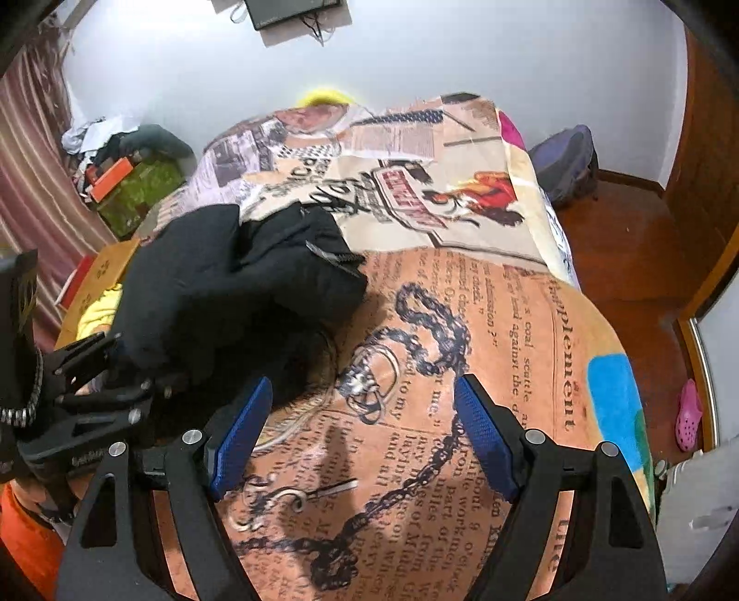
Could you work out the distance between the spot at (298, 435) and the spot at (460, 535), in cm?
They're about 11.9 centimetres apart.
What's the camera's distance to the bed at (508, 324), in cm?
Depth: 19.2 centimetres.
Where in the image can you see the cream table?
I don't see the cream table anywhere in the frame.
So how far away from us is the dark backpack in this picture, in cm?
85.4 centimetres, roughly.
